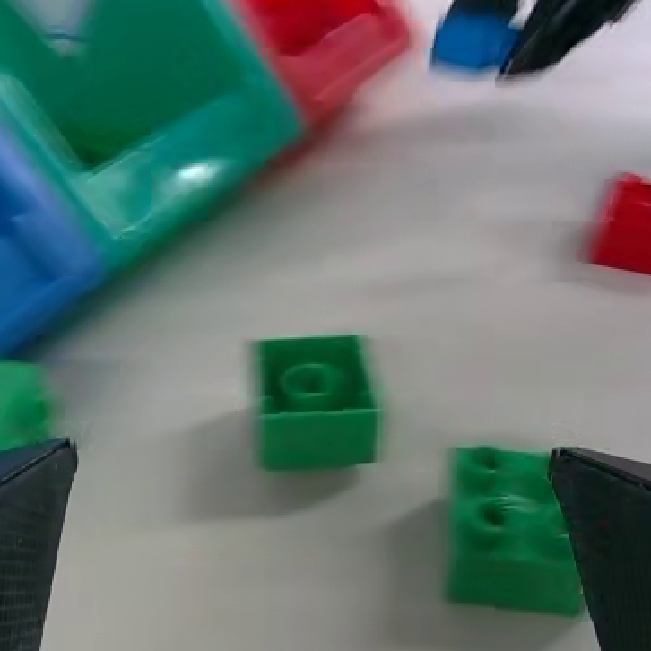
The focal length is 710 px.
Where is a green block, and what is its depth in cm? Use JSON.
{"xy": [320, 411], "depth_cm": 17.5}
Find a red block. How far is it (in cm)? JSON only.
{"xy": [646, 223], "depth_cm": 24.2}
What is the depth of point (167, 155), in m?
0.241
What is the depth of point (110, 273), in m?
0.222
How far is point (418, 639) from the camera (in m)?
0.155
